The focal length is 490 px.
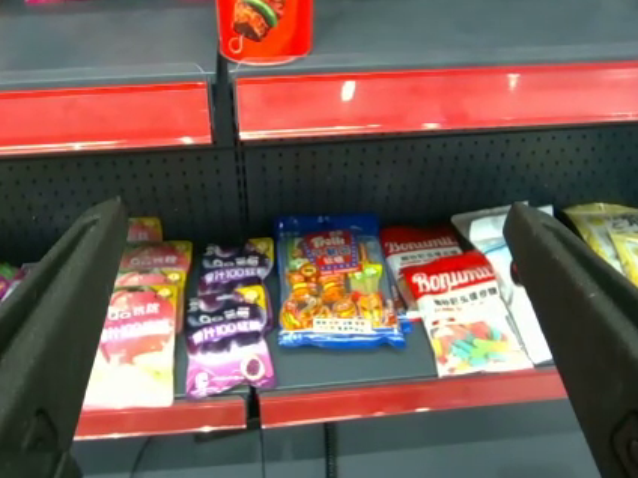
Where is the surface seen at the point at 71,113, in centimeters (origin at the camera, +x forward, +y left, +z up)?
(29.9, 15.9, 8.0)

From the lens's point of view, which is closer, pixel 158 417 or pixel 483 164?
pixel 158 417

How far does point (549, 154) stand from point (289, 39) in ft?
1.979

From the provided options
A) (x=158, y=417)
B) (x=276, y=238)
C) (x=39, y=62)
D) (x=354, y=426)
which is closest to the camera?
(x=39, y=62)

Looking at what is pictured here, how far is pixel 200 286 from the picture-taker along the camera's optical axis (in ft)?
2.255

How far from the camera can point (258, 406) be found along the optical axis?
0.590 m

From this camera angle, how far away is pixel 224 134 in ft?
1.085

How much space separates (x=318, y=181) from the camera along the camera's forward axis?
0.740m

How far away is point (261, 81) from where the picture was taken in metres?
0.308

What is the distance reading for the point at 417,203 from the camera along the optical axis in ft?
2.641

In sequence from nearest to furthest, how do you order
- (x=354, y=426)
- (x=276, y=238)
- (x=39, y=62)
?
1. (x=39, y=62)
2. (x=276, y=238)
3. (x=354, y=426)

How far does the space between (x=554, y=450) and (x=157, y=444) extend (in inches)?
30.91

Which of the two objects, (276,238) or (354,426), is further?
(354,426)

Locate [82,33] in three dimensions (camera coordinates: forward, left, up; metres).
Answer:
(0.362, 0.184, 0.159)

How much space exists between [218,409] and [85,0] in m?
0.460

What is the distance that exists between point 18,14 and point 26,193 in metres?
0.350

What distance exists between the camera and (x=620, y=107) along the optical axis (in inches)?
13.78

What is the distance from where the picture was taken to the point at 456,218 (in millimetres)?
789

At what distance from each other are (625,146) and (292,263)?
0.563m

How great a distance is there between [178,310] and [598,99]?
1.710 feet

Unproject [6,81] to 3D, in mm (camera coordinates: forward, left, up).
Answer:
(291, 197, 100)

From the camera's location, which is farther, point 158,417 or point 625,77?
point 158,417

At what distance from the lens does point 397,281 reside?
27.36 inches
